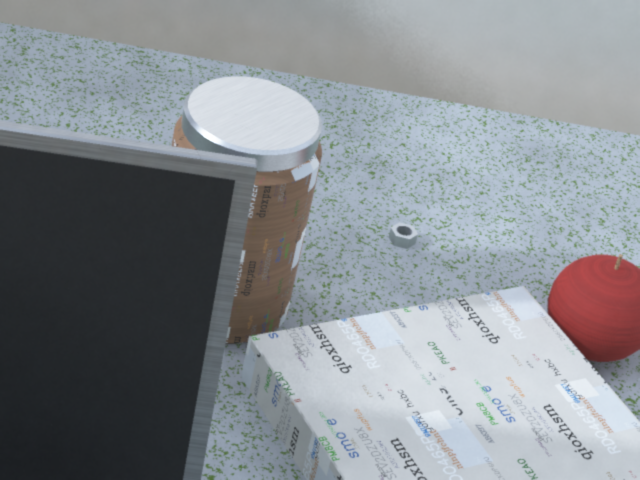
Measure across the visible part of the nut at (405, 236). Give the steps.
Actual size ≈ 1.8 cm
Edge pixels: (390, 232), (416, 239)
Size in the image = √((416 - 390)² + (239 - 232)²) = 27 px
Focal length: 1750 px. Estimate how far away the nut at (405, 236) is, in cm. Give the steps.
Depth = focal length · actual size / size in the image = 1750 · 1.8 / 27 = 116.7 cm
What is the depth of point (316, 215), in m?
1.164
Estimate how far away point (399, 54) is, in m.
1.383
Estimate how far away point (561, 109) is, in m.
1.407
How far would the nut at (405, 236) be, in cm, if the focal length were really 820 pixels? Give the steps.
Depth = focal length · actual size / size in the image = 820 · 1.8 / 27 = 54.7 cm
